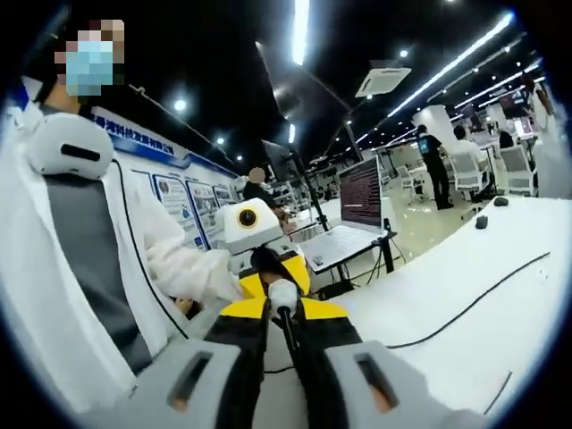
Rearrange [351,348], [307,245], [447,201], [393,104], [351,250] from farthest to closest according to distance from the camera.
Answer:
[393,104], [447,201], [307,245], [351,250], [351,348]

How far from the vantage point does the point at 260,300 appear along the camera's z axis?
0.106 metres

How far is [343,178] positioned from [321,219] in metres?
0.777

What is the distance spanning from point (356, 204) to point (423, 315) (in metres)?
0.483

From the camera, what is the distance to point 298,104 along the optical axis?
0.622 m

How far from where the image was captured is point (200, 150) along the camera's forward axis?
3.247 m

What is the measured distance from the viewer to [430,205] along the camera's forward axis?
307.6 cm

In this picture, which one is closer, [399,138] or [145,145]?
[145,145]

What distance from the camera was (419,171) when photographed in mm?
3362

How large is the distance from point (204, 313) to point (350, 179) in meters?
0.680

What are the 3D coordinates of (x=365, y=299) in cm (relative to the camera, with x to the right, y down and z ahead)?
(23.6, 24.7, 48.2)

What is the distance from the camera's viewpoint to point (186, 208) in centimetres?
229.8

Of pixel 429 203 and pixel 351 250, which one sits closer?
pixel 351 250

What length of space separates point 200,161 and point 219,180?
30.12 inches

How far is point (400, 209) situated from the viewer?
12.442 ft

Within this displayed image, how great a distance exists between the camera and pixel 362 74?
2104 millimetres

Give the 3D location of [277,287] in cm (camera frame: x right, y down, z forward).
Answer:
(-0.6, 4.9, 12.4)

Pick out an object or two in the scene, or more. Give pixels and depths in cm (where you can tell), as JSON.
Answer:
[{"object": "gland", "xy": [283, 293], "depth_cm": 11.8}, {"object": "cable", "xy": [475, 301]}]
